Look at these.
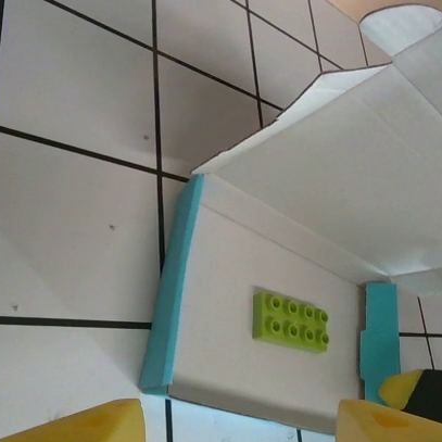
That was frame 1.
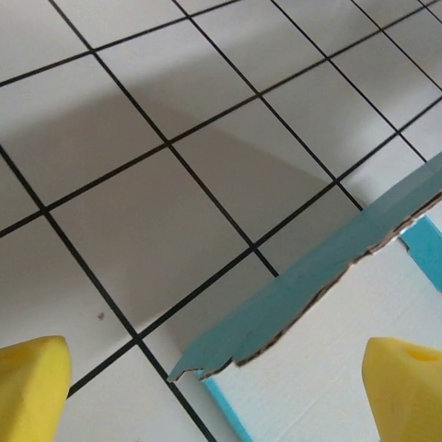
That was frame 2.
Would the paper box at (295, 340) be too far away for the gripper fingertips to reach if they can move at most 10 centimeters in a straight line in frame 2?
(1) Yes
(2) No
1
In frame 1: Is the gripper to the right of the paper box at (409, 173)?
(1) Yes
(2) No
2
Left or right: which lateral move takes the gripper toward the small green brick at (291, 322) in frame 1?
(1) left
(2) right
2
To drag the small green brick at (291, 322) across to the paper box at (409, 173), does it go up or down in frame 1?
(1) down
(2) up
2
